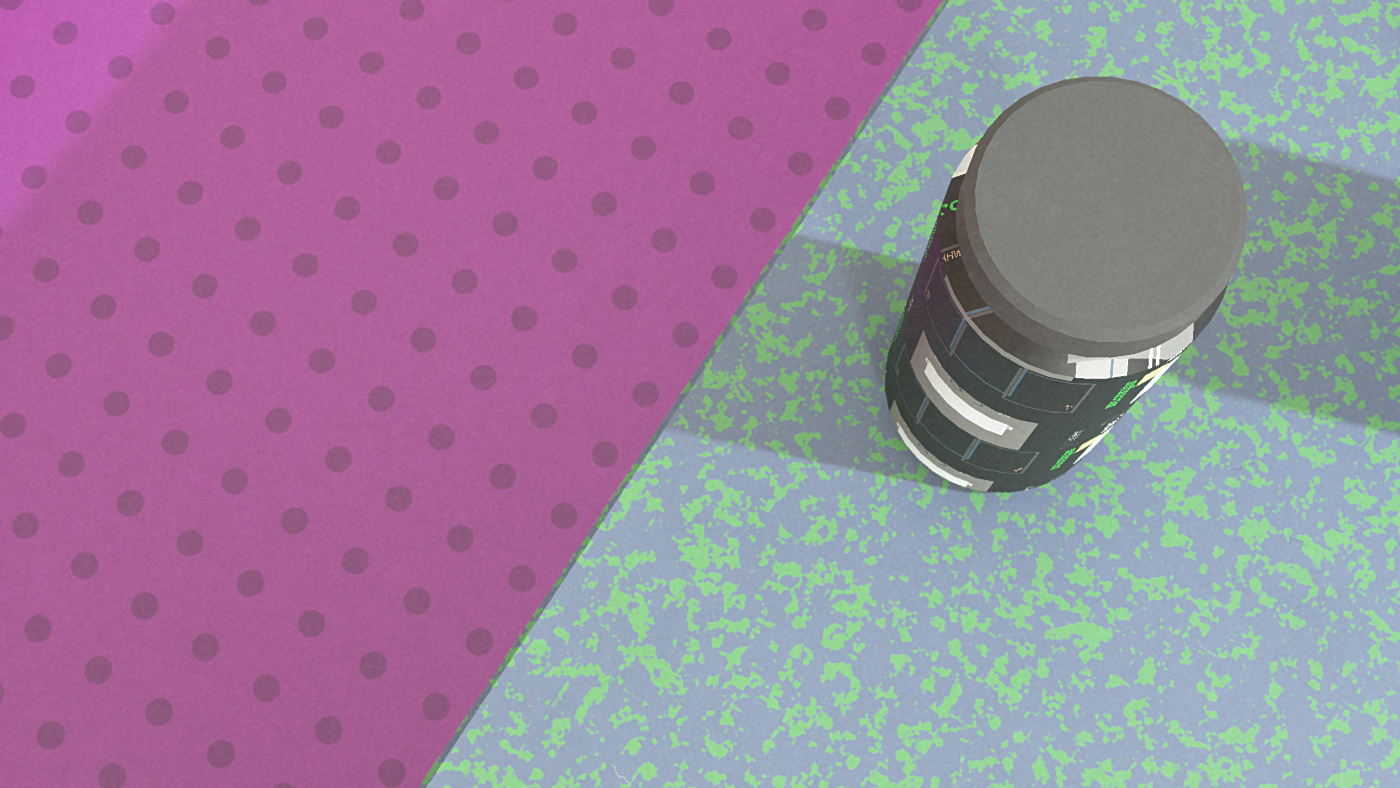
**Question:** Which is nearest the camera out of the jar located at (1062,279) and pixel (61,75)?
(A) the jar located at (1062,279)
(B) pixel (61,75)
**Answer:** A

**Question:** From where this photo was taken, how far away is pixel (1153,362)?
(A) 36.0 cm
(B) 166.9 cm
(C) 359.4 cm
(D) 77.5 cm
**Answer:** A

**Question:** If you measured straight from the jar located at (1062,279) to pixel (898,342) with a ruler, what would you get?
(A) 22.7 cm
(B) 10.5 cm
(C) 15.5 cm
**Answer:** B

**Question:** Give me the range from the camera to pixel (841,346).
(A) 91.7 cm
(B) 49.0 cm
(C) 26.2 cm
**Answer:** B

